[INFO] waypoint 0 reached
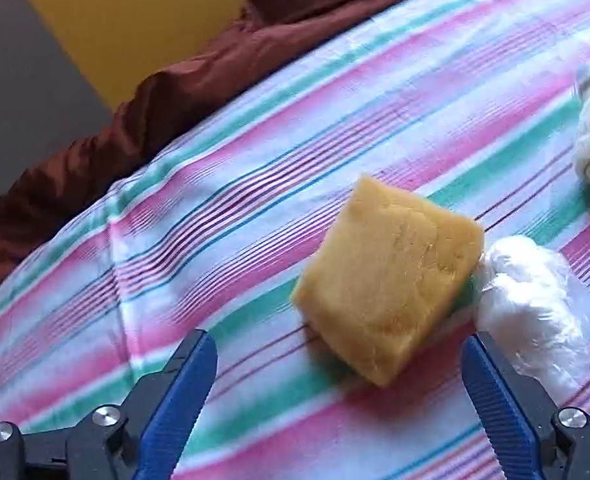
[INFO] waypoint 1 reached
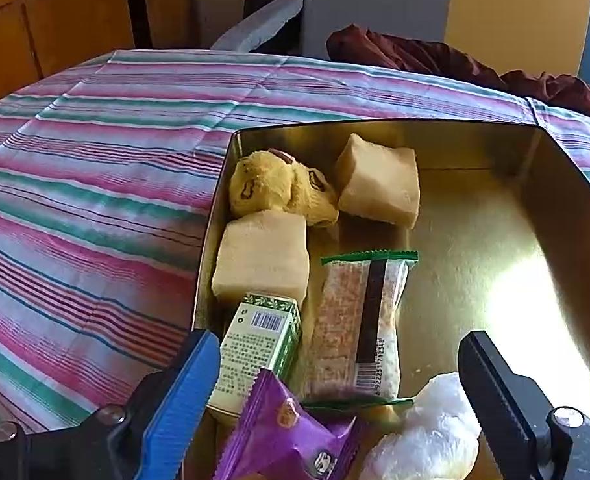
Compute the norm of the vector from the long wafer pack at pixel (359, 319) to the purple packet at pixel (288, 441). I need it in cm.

8.1 cm

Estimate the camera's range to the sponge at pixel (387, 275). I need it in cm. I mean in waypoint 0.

14.6 cm

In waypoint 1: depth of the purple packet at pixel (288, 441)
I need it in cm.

15.1 cm

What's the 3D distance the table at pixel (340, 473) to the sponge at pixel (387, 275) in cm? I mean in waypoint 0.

8.5 cm

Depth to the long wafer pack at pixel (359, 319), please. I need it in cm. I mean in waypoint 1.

20.9 cm

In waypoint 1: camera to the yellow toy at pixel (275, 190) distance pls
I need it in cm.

26.7 cm

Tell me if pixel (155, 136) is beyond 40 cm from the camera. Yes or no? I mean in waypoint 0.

no

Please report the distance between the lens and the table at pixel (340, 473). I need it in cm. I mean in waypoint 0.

14.4 cm

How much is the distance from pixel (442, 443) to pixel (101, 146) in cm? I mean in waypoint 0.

32.8 cm

